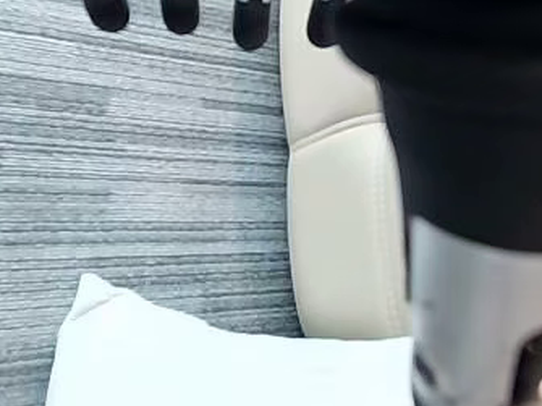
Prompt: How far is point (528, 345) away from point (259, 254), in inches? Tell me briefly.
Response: distance from point (528, 345) to point (259, 254) is roughly 19.1 in

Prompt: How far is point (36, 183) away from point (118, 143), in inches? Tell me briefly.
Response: distance from point (36, 183) to point (118, 143) is roughly 3.4 in

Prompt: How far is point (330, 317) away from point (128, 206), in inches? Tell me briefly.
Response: distance from point (330, 317) to point (128, 206) is roughly 8.7 in

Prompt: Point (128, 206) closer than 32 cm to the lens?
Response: no

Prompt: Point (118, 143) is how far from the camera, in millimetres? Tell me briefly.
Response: From the viewpoint of this photo, point (118, 143) is 487 mm away.

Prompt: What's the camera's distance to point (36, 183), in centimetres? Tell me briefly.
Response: From the lens, point (36, 183) is about 44.6 cm away.

